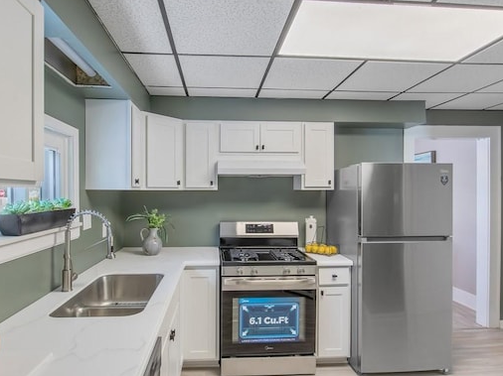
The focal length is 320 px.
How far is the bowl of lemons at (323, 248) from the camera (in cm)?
287.1
